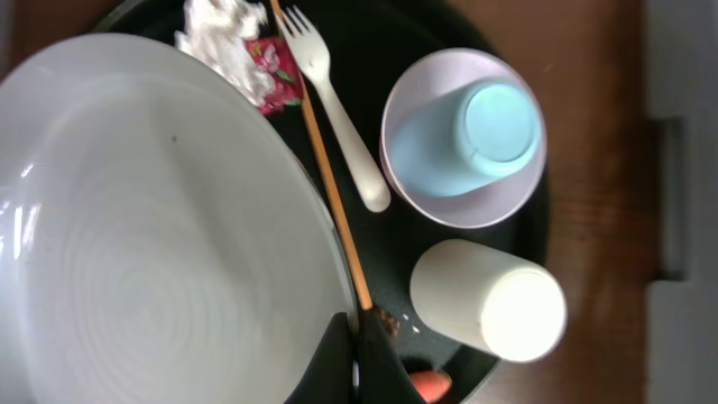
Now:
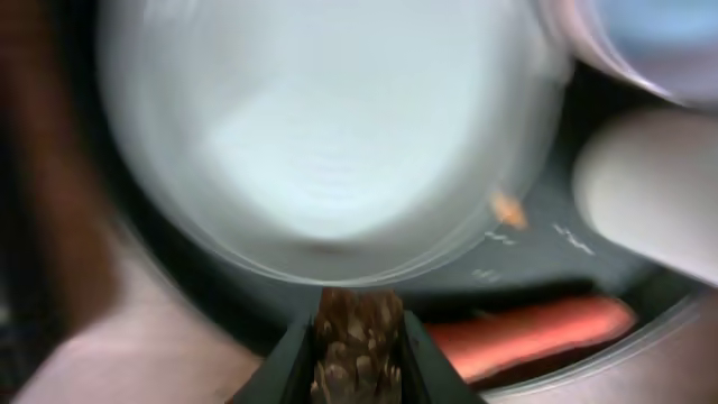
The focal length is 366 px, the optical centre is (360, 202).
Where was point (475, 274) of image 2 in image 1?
hidden
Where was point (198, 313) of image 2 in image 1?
out of view
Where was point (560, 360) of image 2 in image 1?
out of view
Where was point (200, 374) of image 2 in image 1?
out of view
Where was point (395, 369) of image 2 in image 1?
on the gripper
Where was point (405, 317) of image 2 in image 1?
on the gripper
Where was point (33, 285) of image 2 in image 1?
out of view
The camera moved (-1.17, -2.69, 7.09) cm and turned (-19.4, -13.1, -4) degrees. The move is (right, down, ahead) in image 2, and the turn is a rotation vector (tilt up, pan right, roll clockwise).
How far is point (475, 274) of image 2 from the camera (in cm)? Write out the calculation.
Same point in image 1: hidden, so can't triangulate
Estimated depth ≈ 21.3 cm
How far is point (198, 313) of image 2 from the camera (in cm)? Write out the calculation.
Same point in image 1: out of view, so can't triangulate
Estimated depth ≈ 22.2 cm
